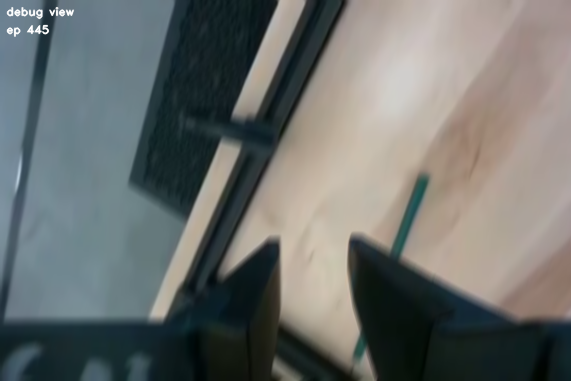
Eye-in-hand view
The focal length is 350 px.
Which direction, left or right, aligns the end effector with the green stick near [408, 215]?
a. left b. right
b. right
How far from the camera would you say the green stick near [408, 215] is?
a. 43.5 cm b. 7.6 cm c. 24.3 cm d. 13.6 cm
c. 24.3 cm
